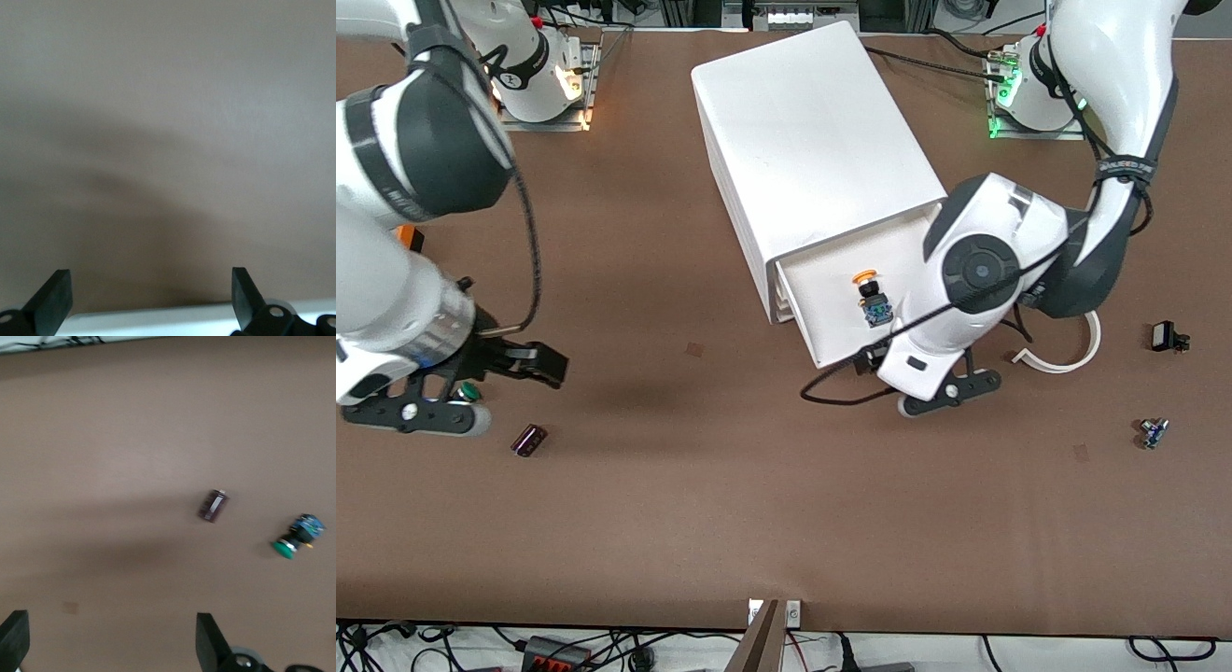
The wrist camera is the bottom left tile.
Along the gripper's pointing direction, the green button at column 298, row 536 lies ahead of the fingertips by 305 millimetres.
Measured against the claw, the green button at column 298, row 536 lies right.
